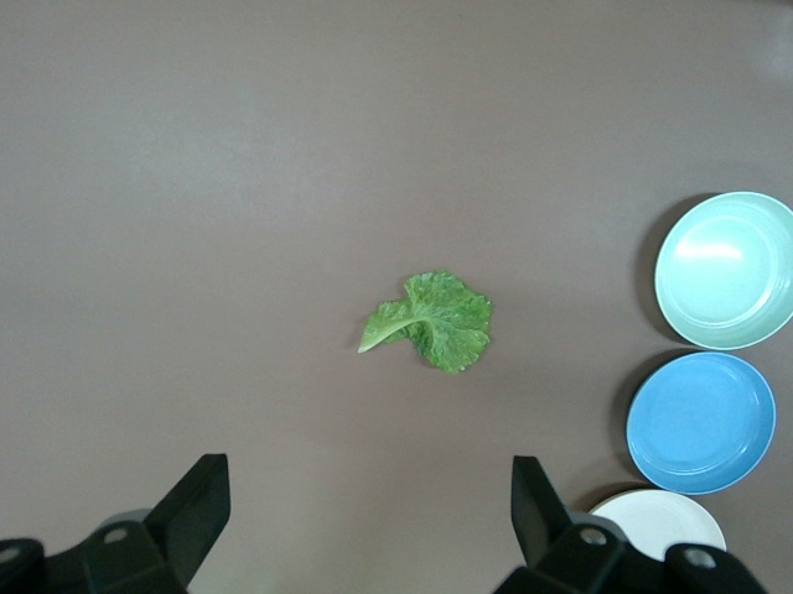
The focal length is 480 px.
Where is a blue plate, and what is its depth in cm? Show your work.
Pixel: (703, 413)
Edge pixels: (647, 477), (755, 369)
Size in the image = √((755 - 647)² + (477 - 369)²) = 153 px
True size ≈ 19.8 cm
Distance from the camera = focal length · true size / size in the image = 480 · 19.8 / 153 = 62.1 cm
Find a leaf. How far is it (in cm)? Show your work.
Pixel: (444, 318)
Edge pixels: (379, 305), (487, 331)
Size in the image = √((487 - 379)² + (331 - 305)²) = 111 px
True size ≈ 14.1 cm
Distance from the camera = focal length · true size / size in the image = 480 · 14.1 / 111 = 61.0 cm
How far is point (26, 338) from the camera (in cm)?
60.8
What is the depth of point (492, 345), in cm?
62.7
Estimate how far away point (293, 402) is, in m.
0.631
